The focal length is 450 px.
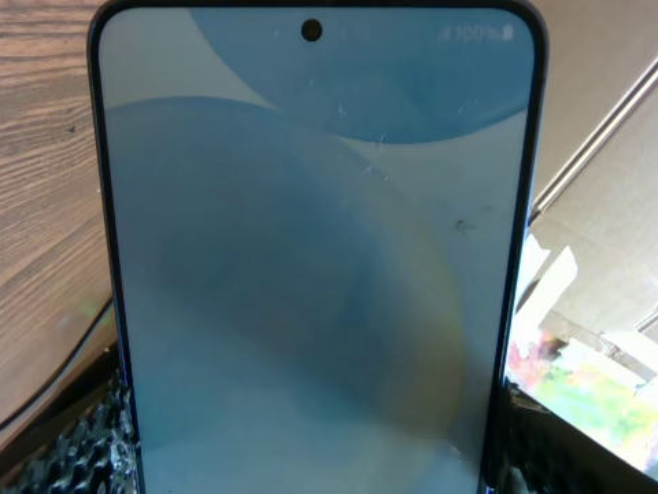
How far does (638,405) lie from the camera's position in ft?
3.32

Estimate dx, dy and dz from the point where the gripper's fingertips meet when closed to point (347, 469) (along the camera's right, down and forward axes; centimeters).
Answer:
(0.8, 1.4, 0.0)

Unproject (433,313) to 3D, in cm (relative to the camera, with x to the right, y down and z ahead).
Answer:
(2.0, 1.3, 8.5)

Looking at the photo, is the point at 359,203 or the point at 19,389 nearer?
the point at 359,203

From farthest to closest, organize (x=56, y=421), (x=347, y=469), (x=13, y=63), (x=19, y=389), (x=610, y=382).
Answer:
(x=610, y=382), (x=19, y=389), (x=13, y=63), (x=347, y=469), (x=56, y=421)

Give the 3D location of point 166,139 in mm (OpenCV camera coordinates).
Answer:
(-28, -19, 77)

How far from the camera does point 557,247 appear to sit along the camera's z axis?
0.88 meters

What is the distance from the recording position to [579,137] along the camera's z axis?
76.7 centimetres

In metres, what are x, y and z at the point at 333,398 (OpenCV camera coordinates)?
(0.001, 0.031, 0.091)

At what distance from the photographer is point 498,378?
0.289 ft

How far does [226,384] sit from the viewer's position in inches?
3.52

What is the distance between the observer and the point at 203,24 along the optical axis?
7.1cm

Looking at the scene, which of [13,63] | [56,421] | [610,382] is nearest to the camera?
[56,421]

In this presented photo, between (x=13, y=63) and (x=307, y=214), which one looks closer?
(x=307, y=214)

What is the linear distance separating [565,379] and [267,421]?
1129 millimetres

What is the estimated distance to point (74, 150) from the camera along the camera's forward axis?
0.25 meters

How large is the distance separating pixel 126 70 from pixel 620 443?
1356mm

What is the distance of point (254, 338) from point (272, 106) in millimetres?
43

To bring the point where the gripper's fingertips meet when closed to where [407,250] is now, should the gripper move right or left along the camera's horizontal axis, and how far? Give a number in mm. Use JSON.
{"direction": "right", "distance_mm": 18}

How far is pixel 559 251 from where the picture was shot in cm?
88.0

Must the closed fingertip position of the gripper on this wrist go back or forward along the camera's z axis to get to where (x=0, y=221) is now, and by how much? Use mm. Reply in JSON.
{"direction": "forward", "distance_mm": 129}

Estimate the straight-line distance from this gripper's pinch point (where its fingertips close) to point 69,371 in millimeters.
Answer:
382

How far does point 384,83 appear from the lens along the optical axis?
74mm

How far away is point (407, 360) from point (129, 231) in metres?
0.06

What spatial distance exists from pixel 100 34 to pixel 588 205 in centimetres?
90.5

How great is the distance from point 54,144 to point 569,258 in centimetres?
90.0

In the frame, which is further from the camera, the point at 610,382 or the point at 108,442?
the point at 610,382
